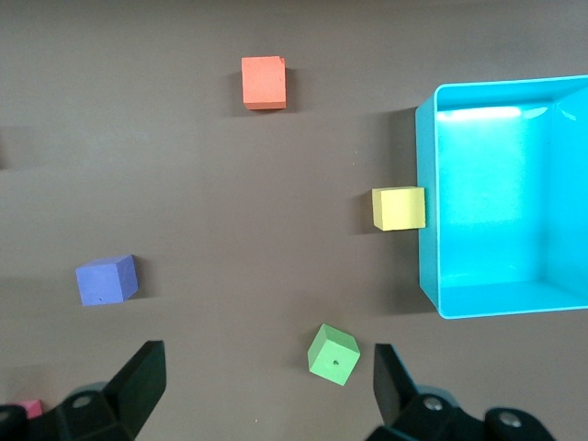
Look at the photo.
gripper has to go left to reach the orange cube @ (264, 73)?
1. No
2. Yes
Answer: 2
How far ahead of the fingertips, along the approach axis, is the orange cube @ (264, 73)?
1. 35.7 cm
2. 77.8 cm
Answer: 1
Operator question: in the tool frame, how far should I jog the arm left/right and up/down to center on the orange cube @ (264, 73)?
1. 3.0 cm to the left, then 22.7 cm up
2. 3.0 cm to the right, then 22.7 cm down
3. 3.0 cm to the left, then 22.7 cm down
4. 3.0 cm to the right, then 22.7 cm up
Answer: 1
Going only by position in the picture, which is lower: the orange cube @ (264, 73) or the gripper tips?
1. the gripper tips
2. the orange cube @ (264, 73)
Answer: 1
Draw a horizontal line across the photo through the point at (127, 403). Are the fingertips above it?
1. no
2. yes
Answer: 2
